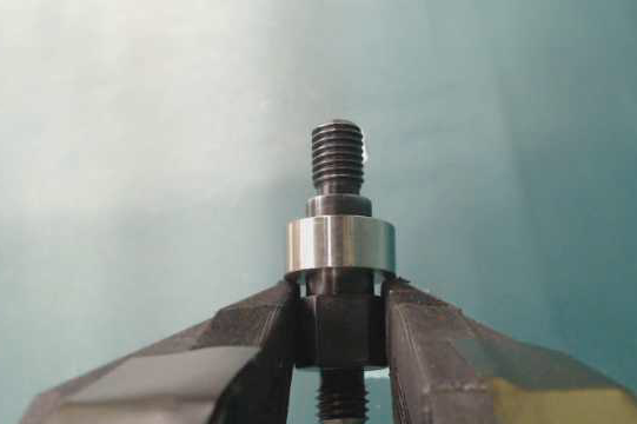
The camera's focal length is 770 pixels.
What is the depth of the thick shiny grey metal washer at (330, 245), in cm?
16.0
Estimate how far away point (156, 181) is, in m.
0.292
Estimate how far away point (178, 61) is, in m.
0.320
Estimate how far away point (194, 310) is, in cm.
26.3
